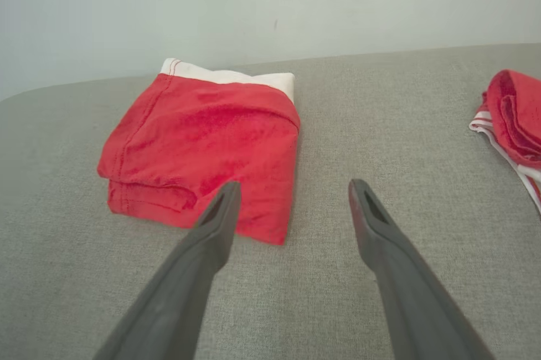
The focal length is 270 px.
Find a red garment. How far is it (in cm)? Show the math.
Pixel: (205, 134)
Edges: (109, 136), (295, 160)
Apparent span = √((295 − 109)² + (160 − 136)²) = 188 px
Physical span ≈ 16.6 cm
Depth = focal length × physical span ÷ apparent span = 270 × 16.6 ÷ 188 = 23.8 cm
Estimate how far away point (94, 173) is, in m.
0.29
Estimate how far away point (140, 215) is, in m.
0.22
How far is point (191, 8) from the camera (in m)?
0.51
